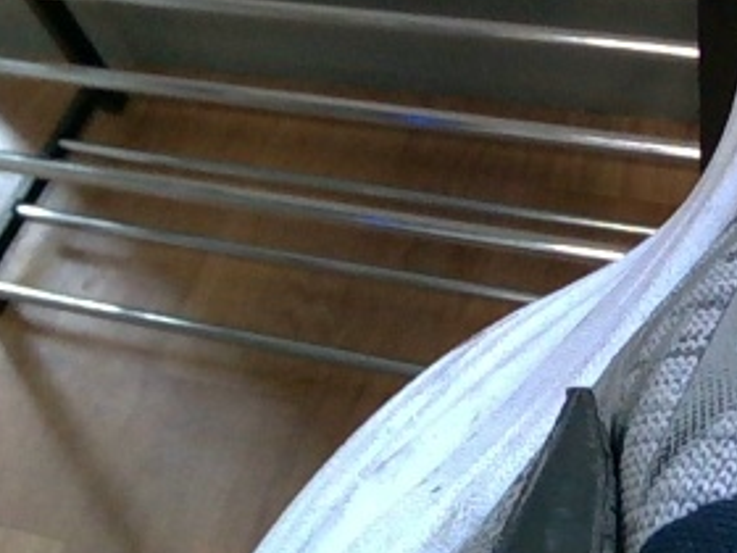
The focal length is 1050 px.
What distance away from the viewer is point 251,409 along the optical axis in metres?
0.730

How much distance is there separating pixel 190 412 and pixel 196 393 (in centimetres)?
1.3

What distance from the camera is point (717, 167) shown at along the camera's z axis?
5.50 inches

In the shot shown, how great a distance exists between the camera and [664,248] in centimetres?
13.4

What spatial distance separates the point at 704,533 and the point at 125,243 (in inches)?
30.74

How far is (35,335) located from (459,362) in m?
0.695

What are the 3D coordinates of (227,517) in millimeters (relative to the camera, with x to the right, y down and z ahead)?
(-85, 149, 695)

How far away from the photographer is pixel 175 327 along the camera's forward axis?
2.501 feet

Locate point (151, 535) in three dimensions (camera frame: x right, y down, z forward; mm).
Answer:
(-132, 160, 702)

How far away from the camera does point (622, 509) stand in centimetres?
7.6

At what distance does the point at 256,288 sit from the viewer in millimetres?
777

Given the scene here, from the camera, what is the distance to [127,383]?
76.5 cm

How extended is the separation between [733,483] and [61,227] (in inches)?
31.73

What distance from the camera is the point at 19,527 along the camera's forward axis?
729 millimetres

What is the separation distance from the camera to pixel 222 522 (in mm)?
693

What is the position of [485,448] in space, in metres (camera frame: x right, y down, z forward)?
(0.014, 0.021, 0.129)
